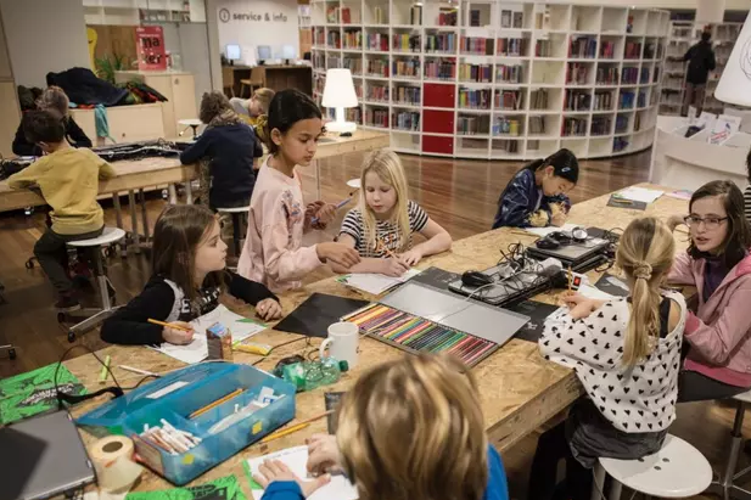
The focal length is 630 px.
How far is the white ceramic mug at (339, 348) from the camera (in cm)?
176.1
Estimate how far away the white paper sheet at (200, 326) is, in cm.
197.2
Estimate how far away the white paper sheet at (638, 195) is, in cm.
391.6
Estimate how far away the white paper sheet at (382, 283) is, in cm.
239.5
